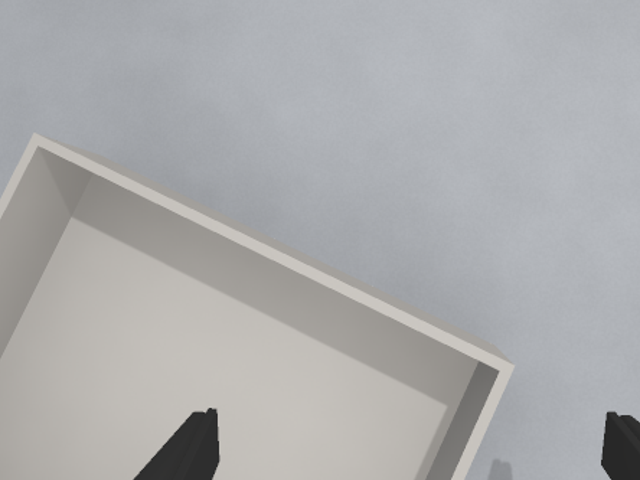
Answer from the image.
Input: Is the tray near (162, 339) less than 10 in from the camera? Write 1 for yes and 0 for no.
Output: 1
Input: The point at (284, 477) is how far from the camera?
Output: Roughly 5.9 in
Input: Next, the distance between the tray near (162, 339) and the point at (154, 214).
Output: Roughly 1.4 in
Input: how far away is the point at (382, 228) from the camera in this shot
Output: Roughly 6.0 in
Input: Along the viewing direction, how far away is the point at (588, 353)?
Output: Roughly 5.5 in
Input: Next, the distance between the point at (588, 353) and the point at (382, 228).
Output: Roughly 2.6 in
